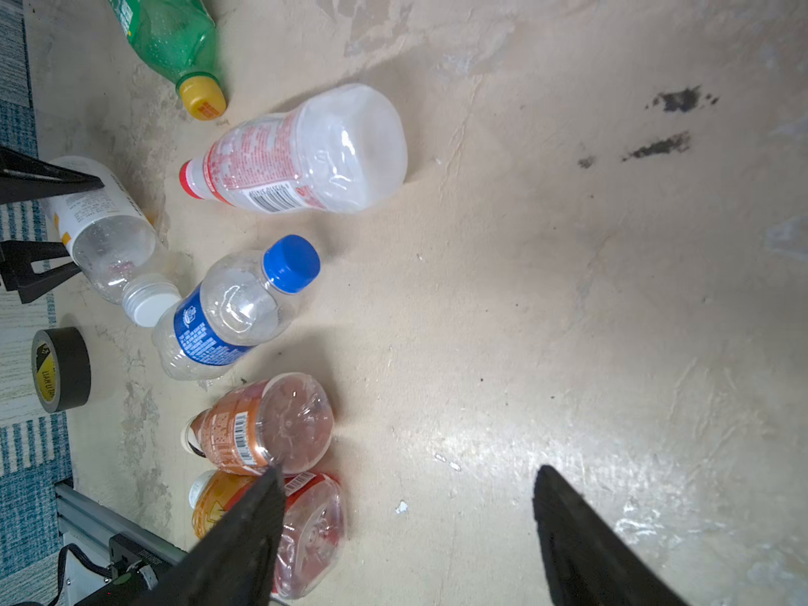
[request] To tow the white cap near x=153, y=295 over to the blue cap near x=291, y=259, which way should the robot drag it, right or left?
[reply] Right.
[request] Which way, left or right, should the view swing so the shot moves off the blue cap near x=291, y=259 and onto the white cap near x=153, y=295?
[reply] Left.
